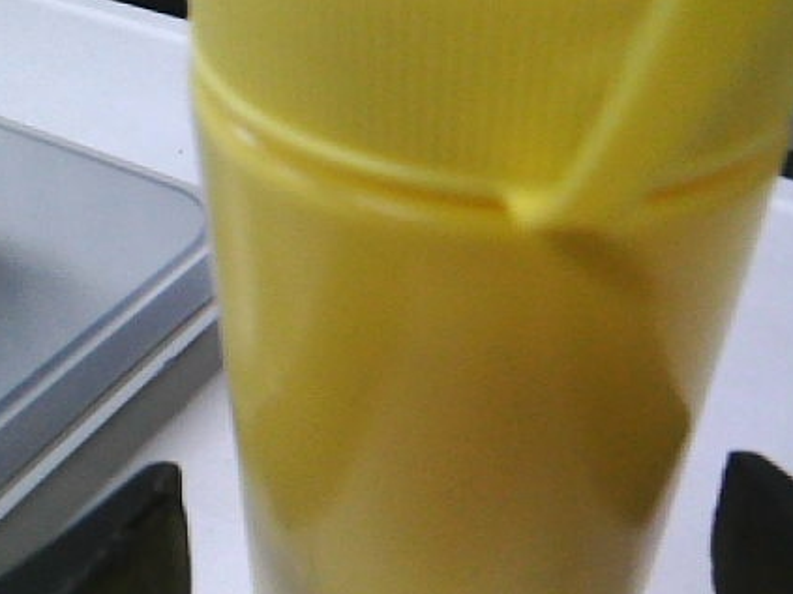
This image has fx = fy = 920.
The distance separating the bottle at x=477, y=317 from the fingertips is 4.2 cm.
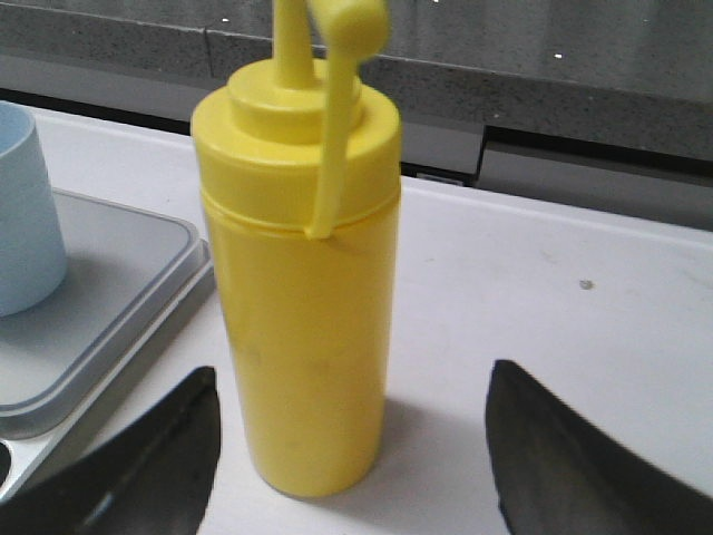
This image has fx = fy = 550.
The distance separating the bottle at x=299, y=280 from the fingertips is 5.2 cm.
